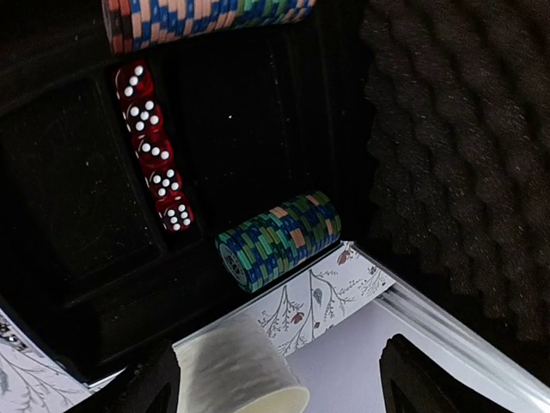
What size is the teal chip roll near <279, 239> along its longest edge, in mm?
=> approx. 74 mm
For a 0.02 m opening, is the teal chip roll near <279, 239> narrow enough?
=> no
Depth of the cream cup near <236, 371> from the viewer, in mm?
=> approx. 142 mm
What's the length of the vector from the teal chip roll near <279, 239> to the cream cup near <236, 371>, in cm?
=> approx. 7.8 cm
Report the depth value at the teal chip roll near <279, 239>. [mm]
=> approx. 159 mm
